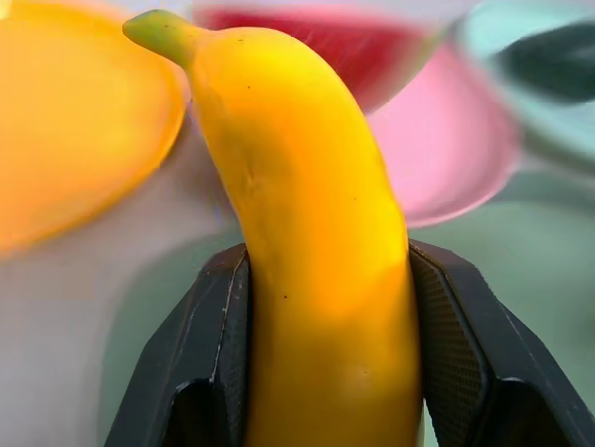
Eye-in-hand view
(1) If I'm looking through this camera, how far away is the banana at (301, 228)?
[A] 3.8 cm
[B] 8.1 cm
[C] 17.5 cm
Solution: B
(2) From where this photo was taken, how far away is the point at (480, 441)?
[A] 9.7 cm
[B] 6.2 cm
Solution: B
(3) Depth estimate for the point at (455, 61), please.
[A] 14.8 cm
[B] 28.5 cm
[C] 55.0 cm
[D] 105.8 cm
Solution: B
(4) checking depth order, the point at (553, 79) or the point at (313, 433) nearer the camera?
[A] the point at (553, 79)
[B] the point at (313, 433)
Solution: B
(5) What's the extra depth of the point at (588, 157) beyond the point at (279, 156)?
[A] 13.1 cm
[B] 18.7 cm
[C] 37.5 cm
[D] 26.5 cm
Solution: B
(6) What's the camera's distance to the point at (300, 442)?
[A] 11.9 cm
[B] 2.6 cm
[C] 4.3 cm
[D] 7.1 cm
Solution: D
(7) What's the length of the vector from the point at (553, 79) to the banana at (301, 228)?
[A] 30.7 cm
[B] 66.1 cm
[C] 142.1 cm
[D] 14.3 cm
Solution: A
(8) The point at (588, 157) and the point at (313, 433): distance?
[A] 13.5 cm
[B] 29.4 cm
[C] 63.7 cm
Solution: B
